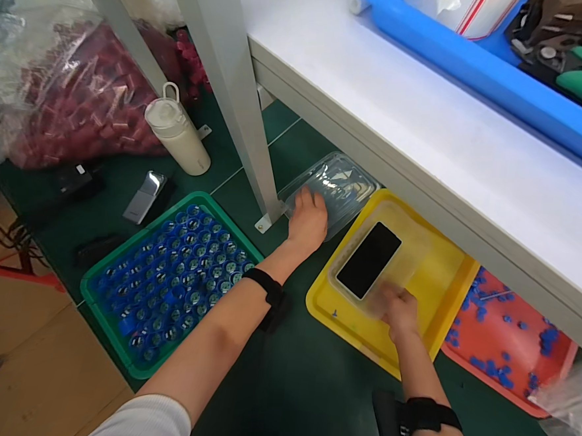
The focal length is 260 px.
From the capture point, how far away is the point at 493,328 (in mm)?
512

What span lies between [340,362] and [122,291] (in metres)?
0.483

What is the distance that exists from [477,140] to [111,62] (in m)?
0.725

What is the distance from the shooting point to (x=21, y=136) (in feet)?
1.915

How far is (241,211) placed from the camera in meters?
0.616

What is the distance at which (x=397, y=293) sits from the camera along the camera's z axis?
0.495m

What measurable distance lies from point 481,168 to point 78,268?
27.64 inches

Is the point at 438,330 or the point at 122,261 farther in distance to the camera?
the point at 122,261

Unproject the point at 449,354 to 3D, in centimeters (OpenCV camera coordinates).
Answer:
(31.0, 26.9, 51.4)

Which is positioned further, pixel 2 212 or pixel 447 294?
pixel 2 212

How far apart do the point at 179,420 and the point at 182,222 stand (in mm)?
427

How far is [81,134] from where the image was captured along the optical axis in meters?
0.591

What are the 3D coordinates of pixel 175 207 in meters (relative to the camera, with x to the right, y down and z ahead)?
(-0.260, -0.023, 0.590)

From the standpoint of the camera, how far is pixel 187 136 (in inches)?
20.86

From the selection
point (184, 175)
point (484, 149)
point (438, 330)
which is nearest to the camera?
point (484, 149)

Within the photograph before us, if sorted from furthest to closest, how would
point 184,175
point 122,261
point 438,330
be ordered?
point 184,175, point 122,261, point 438,330

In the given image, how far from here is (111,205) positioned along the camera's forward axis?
2.169 ft

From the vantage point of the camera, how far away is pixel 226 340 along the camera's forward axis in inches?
12.73

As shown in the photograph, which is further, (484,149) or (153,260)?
(153,260)

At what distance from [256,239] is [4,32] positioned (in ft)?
2.231

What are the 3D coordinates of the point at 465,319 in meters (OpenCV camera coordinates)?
(0.356, 0.208, 0.537)

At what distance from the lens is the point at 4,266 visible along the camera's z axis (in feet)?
2.851

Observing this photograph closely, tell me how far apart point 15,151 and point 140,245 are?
0.370 meters
